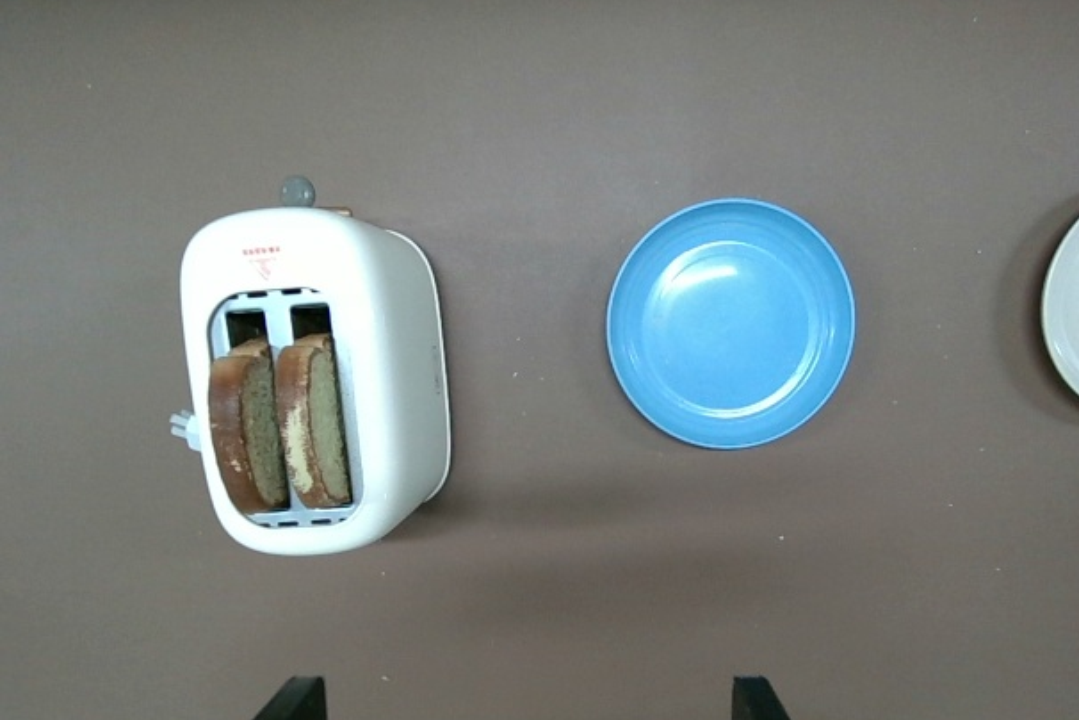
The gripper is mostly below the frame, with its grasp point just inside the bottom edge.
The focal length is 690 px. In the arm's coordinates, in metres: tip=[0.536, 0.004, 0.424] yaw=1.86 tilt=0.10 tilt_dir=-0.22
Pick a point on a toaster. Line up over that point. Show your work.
Toaster: at (282, 278)
Spot straight below the gripper: (587, 415)
Error right in the picture ~ -0.178 m
Error up in the picture ~ 0.111 m
Picture right, in the arm's axes = (cos(yaw), sin(yaw)) = (cos(1.86), sin(1.86)) = (-0.285, 0.958)
Picture up, in the arm's axes = (-sin(yaw), cos(yaw)) = (-0.958, -0.285)
Move = error right * picture right + error up * picture up = -0.178 * (-0.285, 0.958) + 0.111 * (-0.958, -0.285) = (-0.056, -0.202) m
Target = tip + move = (0.536, 0.004) + (-0.056, -0.202) = (0.480, -0.198) m
Length of the move = sqrt((-0.056)**2 + (-0.202)**2) = 0.210 m
Already lined up (within 0.02 m)? 0.210 >= 0.02, so no
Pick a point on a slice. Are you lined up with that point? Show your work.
Slice: at (307, 385)
Spot straight below the gripper: (587, 415)
Error right in the picture ~ -0.152 m
Error up in the picture ~ 0.050 m
Picture right, in the arm's axes = (cos(yaw), sin(yaw)) = (cos(1.86), sin(1.86)) = (-0.285, 0.958)
Picture up, in the arm's axes = (-sin(yaw), cos(yaw)) = (-0.958, -0.285)
Move = error right * picture right + error up * picture up = -0.152 * (-0.285, 0.958) + 0.050 * (-0.958, -0.285) = (-0.005, -0.160) m
Target = tip + move = (0.536, 0.004) + (-0.005, -0.160) = (0.531, -0.156) m
Length of the move = sqrt((-0.005)**2 + (-0.160)**2) = 0.160 m
Lined up (within 0.02 m)? 0.160 >= 0.02, so no
